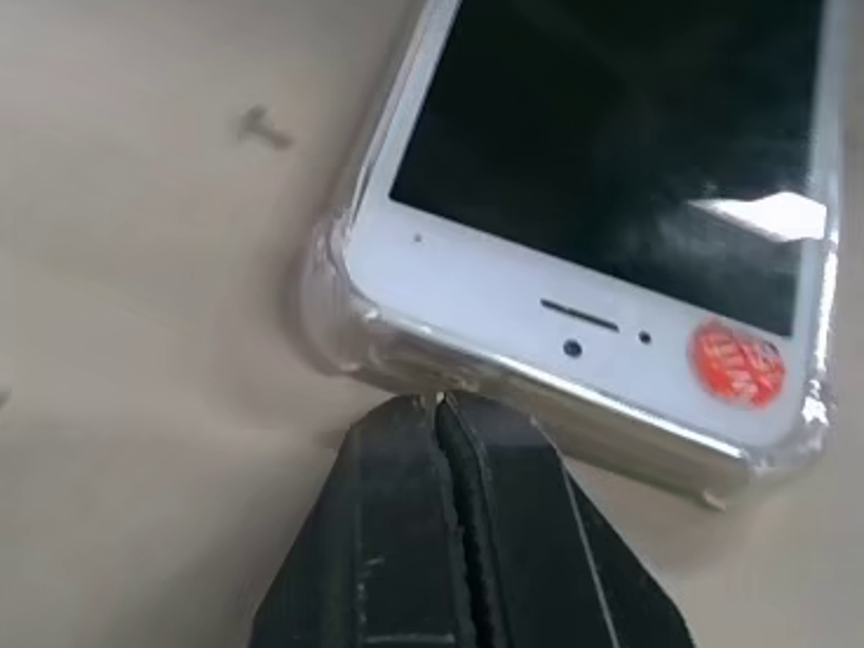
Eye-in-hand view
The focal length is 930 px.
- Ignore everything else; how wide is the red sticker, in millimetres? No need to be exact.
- 11 millimetres
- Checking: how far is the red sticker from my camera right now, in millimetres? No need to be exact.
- 106 millimetres
